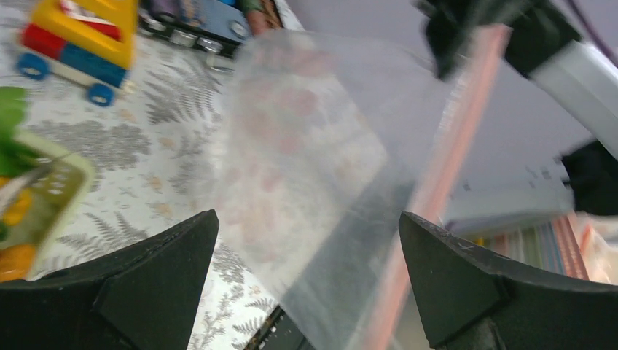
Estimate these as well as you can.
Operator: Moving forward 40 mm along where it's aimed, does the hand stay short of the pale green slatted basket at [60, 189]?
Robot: Yes.
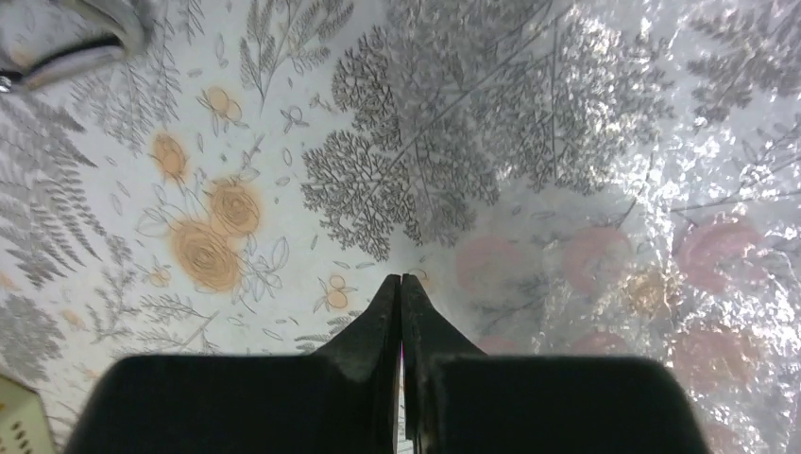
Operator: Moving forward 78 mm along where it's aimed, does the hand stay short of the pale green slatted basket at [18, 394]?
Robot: No.
